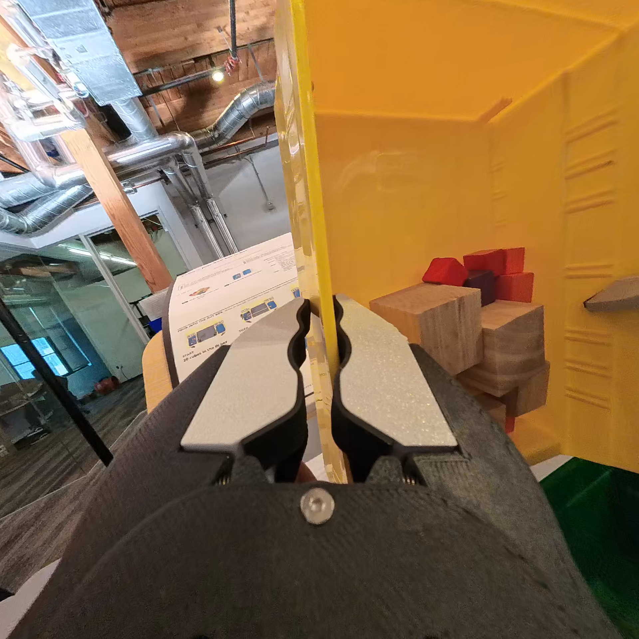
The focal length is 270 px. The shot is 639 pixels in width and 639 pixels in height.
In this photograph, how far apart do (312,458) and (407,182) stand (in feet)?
1.52

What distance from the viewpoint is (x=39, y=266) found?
3.67 meters

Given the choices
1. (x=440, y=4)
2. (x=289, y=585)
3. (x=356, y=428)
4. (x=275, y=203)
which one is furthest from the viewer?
(x=275, y=203)

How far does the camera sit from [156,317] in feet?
4.90

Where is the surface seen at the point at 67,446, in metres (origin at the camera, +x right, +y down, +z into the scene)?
(-3.418, 1.724, 3.630)

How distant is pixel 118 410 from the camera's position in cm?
434.2

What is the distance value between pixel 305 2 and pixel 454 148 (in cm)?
14.0

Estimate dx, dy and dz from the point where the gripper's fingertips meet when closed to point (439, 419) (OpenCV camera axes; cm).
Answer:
(3.0, 3.6, -7.4)

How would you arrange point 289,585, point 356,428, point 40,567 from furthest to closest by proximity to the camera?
point 40,567 → point 356,428 → point 289,585

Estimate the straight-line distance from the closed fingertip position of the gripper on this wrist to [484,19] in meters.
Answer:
0.18

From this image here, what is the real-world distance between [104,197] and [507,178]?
2960mm

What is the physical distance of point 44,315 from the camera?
13.646 ft

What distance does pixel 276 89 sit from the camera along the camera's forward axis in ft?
0.48

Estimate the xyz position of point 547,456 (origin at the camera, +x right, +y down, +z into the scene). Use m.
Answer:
(0.173, 0.104, 0.204)

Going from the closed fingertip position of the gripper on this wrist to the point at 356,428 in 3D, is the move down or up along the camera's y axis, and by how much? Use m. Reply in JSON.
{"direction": "down", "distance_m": 0.038}

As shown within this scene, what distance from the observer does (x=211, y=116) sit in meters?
3.50

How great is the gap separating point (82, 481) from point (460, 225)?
360.2 centimetres

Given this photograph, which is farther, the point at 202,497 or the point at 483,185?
the point at 483,185

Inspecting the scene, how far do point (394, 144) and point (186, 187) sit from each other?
397.2 centimetres

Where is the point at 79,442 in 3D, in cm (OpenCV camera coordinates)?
(-315.1, 161.2, 352.3)

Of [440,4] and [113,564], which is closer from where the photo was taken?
[113,564]

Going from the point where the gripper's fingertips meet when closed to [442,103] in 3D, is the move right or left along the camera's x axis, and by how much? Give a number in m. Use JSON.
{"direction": "right", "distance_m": 0.087}

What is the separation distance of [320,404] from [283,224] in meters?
4.72

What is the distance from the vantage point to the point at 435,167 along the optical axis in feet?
0.68

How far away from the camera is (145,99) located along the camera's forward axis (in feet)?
10.13

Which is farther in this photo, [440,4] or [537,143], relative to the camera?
[537,143]

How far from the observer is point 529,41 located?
0.16 metres
